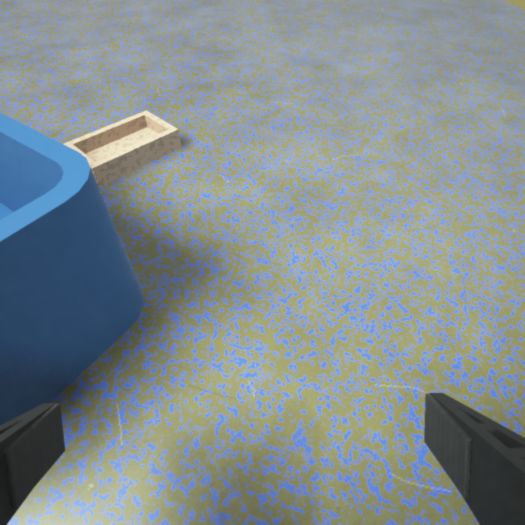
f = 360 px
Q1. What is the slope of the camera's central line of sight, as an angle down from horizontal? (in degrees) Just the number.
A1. 49

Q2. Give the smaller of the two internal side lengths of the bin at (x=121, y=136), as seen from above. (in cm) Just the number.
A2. 3.2

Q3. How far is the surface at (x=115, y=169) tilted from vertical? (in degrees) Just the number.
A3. 0

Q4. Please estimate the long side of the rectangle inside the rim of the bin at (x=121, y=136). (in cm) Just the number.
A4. 6.0

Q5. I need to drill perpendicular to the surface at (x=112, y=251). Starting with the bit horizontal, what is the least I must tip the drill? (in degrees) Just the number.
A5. 0

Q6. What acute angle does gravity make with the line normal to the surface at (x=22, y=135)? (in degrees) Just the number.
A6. 0

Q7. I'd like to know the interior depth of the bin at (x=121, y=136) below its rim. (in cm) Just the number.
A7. 1.0

